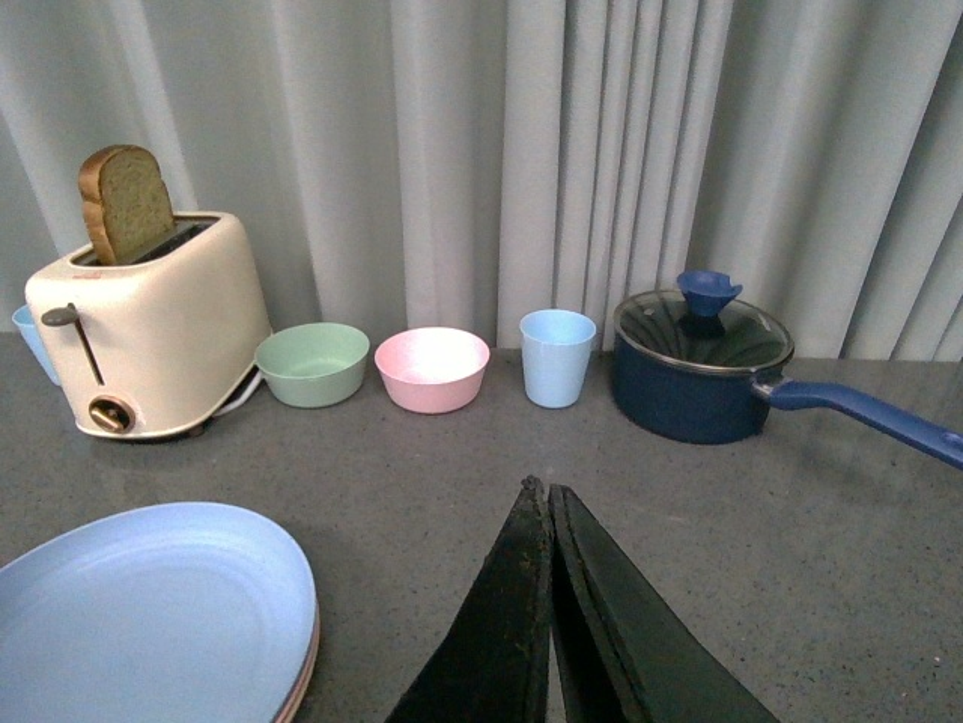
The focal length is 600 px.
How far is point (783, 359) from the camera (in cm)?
53.1
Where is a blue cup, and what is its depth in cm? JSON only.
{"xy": [557, 357], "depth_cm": 57.5}
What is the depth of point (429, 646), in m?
0.374
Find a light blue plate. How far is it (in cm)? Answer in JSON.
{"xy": [143, 610], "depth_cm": 38.0}
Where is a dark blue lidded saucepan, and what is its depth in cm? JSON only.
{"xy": [700, 369], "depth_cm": 51.9}
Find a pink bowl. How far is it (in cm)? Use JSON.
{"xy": [432, 369], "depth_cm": 66.3}
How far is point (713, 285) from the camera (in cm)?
56.5
